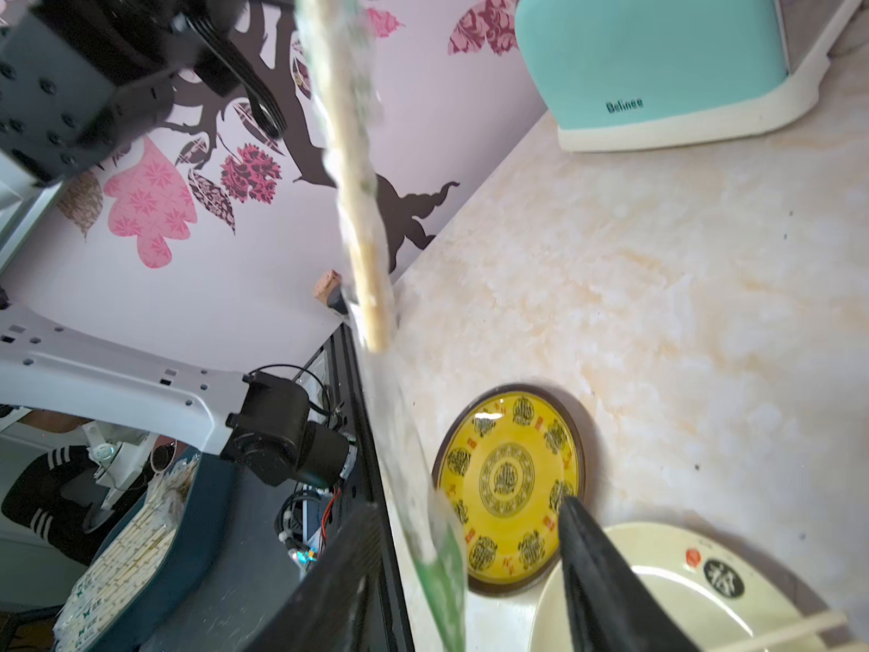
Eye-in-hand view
Of the cream plate @ (720, 601) and the yellow plate @ (510, 458), the one closer to the gripper's fingertips is the cream plate.
